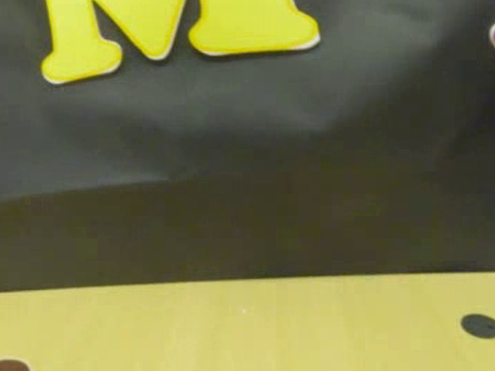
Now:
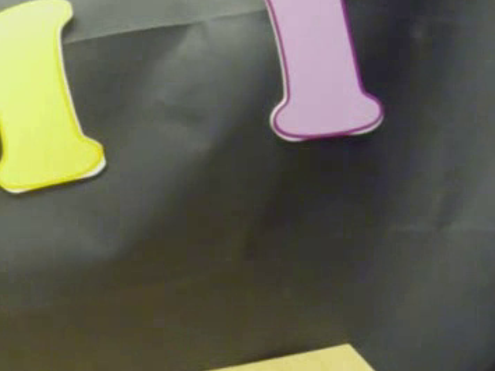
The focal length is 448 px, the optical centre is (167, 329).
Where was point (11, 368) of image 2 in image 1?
[173, 243]
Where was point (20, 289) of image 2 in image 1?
[204, 155]
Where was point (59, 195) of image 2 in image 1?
[263, 65]
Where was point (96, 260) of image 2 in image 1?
[297, 136]
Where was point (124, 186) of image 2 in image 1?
[340, 64]
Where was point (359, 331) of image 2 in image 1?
out of view
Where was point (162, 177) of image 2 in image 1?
[378, 64]
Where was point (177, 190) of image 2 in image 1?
[392, 79]
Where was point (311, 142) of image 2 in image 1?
out of view
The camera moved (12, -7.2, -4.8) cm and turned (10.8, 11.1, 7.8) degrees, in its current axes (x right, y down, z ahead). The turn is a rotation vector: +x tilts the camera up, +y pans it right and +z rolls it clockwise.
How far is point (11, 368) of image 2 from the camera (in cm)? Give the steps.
Match in image 1: (173, 243)
Lens distortion: too large to triangulate
Estimated depth ~ 65.0 cm
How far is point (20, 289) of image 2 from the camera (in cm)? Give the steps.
Match in image 1: (204, 155)
Lens distortion: too large to triangulate
Estimated depth ~ 59.7 cm
